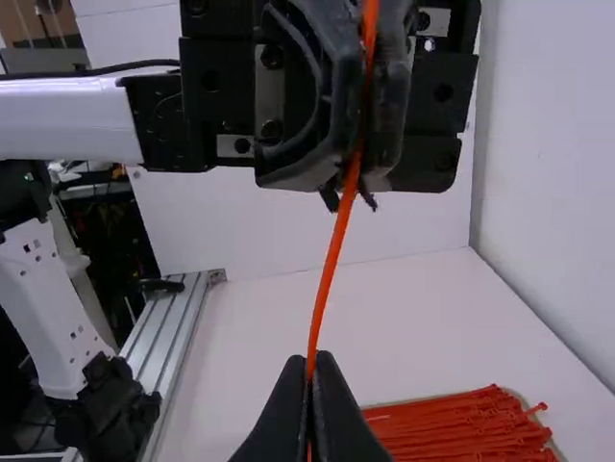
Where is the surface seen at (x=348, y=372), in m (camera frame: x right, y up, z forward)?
(0.067, -0.230, 0.634)

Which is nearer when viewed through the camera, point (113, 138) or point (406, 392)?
point (113, 138)

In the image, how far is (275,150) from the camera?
4.23 inches

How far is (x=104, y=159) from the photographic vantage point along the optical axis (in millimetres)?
248

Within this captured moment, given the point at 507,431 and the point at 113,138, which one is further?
the point at 507,431

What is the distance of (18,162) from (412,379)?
0.588 metres

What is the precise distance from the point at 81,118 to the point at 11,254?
0.183 meters

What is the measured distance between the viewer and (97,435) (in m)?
0.437

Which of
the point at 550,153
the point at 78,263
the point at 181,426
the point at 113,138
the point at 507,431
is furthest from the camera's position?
the point at 78,263

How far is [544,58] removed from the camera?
628 millimetres

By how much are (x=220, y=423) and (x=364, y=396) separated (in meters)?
0.225

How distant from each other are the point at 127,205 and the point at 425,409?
1577mm

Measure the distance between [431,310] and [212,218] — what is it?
51.7cm

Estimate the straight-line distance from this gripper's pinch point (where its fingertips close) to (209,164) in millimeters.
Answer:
93

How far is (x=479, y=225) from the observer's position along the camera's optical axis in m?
0.933

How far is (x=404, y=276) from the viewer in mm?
869

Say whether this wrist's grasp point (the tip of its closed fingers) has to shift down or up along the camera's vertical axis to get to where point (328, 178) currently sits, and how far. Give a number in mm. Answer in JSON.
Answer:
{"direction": "up", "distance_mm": 48}

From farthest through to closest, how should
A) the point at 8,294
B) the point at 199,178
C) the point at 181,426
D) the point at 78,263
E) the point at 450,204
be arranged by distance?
the point at 78,263, the point at 450,204, the point at 199,178, the point at 181,426, the point at 8,294

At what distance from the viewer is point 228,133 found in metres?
0.146

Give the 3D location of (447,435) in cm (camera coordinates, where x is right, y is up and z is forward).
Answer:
(18.6, -26.7, 50.0)

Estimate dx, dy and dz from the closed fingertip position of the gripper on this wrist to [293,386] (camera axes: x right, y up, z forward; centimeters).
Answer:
(-0.4, 0.5, -2.1)

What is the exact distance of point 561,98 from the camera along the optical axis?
1.977 ft

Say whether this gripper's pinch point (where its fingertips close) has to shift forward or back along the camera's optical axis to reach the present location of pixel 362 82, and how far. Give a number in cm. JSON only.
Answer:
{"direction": "back", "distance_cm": 3.6}

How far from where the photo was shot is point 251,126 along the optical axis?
143 mm

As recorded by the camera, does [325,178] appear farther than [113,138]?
No

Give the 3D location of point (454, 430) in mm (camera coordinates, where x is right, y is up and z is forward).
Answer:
(197, -264, 506)

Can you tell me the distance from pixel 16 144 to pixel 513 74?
2.605ft
